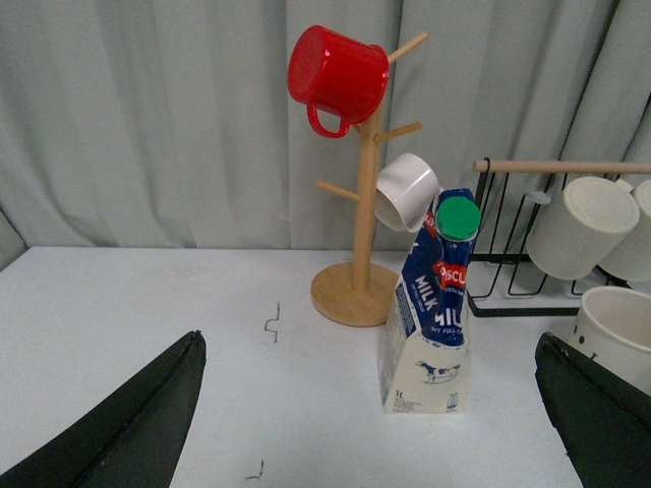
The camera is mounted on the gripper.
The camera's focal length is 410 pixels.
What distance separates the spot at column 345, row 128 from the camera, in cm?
38.3cm
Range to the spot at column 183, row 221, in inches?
23.2in
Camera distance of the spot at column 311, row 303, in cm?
51.7cm
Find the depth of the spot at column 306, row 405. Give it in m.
0.388m
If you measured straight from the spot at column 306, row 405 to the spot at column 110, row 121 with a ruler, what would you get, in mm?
398mm
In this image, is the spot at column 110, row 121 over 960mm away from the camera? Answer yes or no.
no
